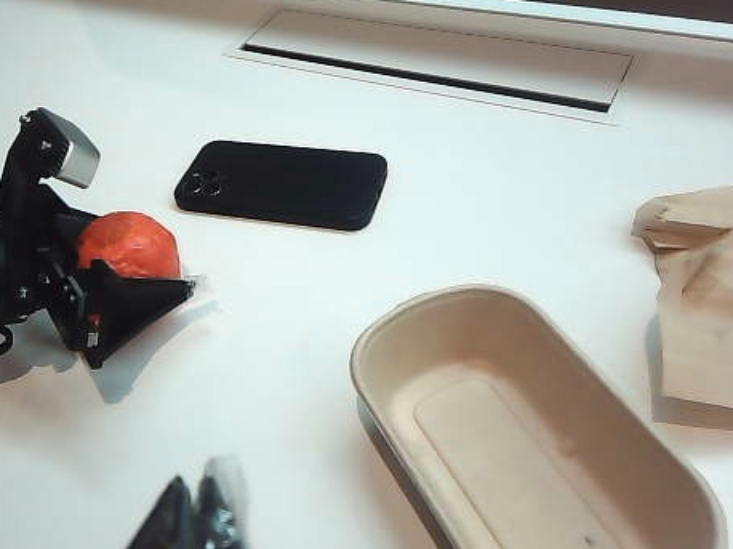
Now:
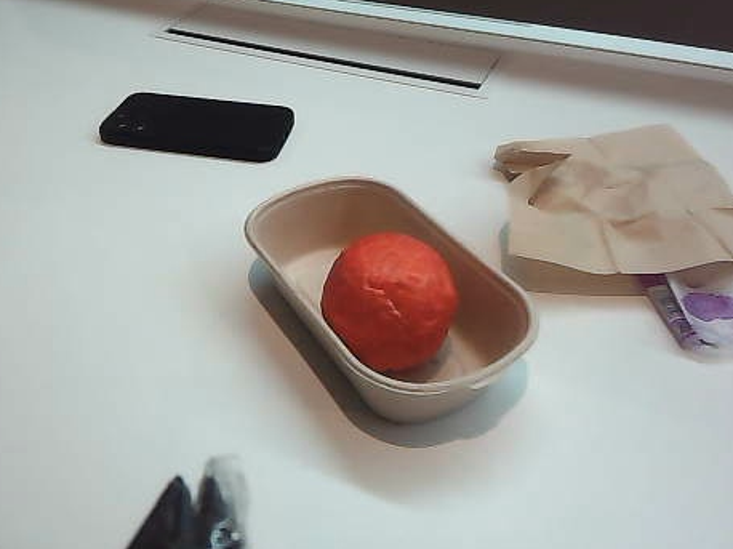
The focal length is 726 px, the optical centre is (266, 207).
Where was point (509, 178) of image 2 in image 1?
[655, 252]
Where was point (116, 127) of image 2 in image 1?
[191, 192]
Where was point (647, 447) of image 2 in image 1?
out of view
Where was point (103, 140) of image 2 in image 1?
[178, 205]
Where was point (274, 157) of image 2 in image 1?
[366, 224]
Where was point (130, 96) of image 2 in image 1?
[206, 146]
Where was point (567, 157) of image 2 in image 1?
[729, 231]
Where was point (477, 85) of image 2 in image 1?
[605, 106]
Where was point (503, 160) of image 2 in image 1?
[646, 227]
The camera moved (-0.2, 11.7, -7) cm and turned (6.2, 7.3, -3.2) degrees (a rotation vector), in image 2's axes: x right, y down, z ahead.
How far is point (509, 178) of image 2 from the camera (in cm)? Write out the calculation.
Same point in image 1: (655, 252)
Lens distortion: small
Without the rotation = (655, 252) rotated by (-6.2, -7.3, 3.2) degrees = (542, 345)
Parallax in y = 345 - 178 = 167 px
Pixels from centre = 345 - 207 = 138 px
Depth = (focal length * move down - pixels from centre * move ahead) / parallax = (726 * 11.7 - 138 * (-7)) / 167 = (8494.2 - (-966)) / 167 = 9460.2 / 167 = 56.6 cm
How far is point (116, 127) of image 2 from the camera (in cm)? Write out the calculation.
Same point in image 1: (191, 192)
Lens distortion: small
Without the rotation = (191, 192) rotated by (-6.2, -7.3, 3.2) degrees = (94, 264)
Parallax in y = 264 - 127 = 137 px
Pixels from centre = 264 - 207 = 57 px
Depth = (focal length * move down - pixels from centre * move ahead) / parallax = (726 * 11.7 - 57 * (-7)) / 137 = (8494.2 - (-399)) / 137 = 8893.2 / 137 = 64.9 cm
